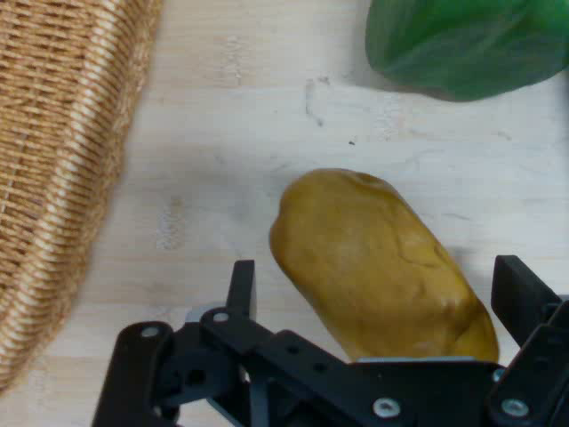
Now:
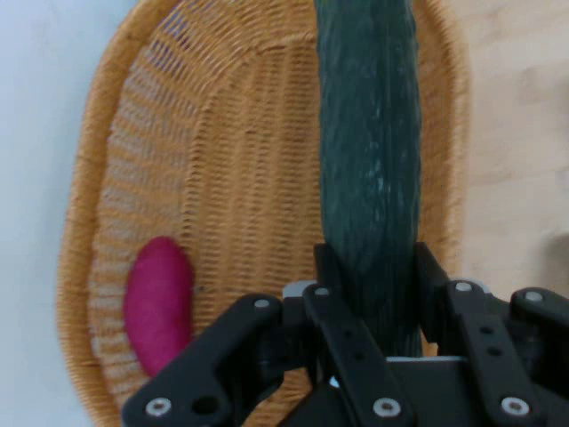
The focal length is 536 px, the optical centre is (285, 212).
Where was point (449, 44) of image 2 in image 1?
out of view
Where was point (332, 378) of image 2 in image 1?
on the gripper
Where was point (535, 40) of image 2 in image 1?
out of view
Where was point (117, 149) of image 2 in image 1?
out of view
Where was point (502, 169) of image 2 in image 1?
[238, 66]
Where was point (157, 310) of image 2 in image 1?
out of view
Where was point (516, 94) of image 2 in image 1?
out of view
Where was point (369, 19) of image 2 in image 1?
out of view
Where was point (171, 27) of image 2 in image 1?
out of view
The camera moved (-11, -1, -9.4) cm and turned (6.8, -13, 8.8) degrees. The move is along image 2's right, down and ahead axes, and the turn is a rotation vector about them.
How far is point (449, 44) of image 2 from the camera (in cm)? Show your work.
Same point in image 1: out of view, so can't triangulate
Depth ≈ 28.7 cm
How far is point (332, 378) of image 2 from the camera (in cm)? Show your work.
Same point in image 1: it moves with the camera, so can't triangulate
Depth ≈ 11.0 cm
